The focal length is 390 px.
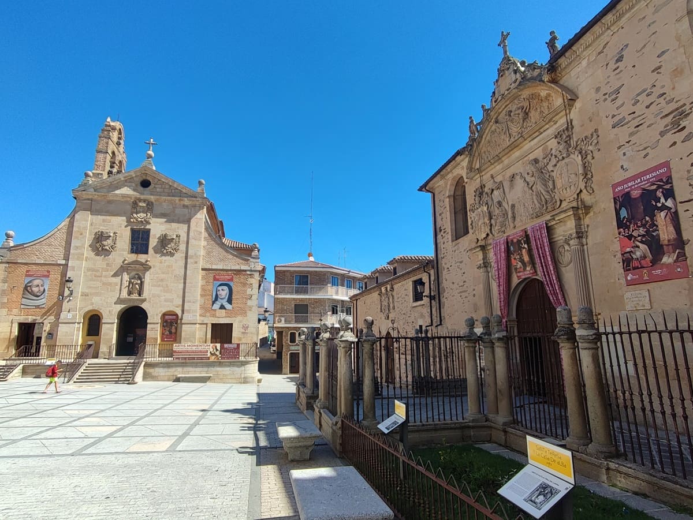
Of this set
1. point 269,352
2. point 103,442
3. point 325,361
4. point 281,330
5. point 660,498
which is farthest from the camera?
point 269,352

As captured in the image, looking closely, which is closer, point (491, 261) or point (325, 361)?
point (325, 361)

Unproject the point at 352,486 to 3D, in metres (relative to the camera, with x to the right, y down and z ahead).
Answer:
(0.06, 2.39, 4.09)

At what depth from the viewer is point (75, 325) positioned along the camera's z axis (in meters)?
23.1

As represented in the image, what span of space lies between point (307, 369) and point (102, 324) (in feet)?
58.9

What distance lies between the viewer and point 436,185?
1706 centimetres

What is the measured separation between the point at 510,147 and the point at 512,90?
5.36 ft

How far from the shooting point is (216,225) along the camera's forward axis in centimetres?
3478

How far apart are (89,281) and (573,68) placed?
2656 cm

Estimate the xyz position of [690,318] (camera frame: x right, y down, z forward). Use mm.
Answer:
(5998, 1016, 6750)

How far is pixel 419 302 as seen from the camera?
58.5ft

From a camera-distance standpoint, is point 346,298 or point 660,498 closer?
point 660,498

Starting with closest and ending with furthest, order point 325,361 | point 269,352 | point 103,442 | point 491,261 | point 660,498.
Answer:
1. point 660,498
2. point 103,442
3. point 325,361
4. point 491,261
5. point 269,352

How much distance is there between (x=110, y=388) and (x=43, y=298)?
9.74m

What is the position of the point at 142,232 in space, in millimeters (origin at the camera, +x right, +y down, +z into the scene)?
(-13301, -1811, 25328)

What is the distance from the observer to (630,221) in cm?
798

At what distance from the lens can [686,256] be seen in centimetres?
689

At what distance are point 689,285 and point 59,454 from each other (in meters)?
11.3

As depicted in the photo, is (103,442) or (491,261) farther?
(491,261)

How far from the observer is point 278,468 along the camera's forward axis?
6133mm

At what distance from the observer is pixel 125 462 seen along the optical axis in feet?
20.5

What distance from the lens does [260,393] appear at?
17.5 meters

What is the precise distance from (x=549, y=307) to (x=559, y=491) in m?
8.83
